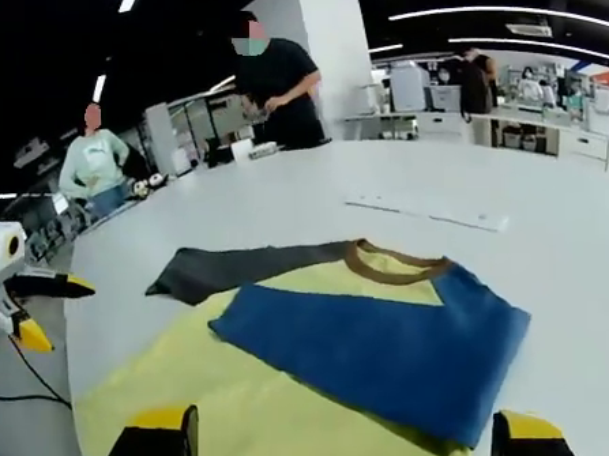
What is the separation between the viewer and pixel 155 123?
5.092m

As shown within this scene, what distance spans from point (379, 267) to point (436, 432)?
0.211 meters

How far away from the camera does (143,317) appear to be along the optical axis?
369mm

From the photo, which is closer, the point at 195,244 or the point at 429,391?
the point at 429,391

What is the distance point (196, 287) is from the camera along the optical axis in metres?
0.398

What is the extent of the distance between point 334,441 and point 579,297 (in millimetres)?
292

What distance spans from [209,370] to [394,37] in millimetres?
6465

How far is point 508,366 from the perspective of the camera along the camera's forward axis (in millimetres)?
164

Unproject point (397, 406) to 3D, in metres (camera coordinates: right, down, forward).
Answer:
(0.064, 0.126, 0.168)

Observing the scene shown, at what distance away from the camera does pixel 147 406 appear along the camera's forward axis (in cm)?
21.8

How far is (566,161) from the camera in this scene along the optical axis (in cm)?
60.6

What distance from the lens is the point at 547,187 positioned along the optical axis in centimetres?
45.7

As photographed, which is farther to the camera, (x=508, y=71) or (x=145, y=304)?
(x=508, y=71)

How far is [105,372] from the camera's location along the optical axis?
0.914 ft

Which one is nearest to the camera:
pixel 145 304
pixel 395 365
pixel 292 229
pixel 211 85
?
pixel 395 365

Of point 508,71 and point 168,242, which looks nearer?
point 168,242

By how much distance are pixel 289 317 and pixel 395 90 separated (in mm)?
2512

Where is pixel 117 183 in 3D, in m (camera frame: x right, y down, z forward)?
(-1.222, -0.342, 1.594)

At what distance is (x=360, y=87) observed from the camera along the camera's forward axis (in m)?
2.511

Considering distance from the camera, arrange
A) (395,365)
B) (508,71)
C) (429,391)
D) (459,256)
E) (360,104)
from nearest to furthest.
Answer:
(429,391)
(395,365)
(459,256)
(360,104)
(508,71)

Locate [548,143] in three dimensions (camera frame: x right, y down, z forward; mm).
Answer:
(3381, -1417, 2926)

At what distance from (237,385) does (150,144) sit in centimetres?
614.5

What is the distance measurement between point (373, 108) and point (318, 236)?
2.457 m
